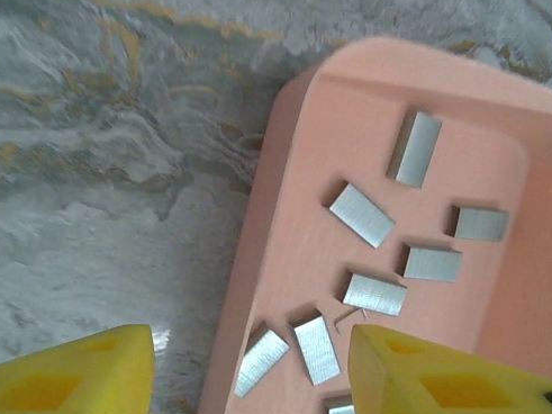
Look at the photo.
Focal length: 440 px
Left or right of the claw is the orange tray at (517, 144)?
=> right
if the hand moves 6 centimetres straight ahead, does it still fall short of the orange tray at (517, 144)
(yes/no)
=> Yes
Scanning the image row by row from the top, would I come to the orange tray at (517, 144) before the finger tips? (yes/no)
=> Yes
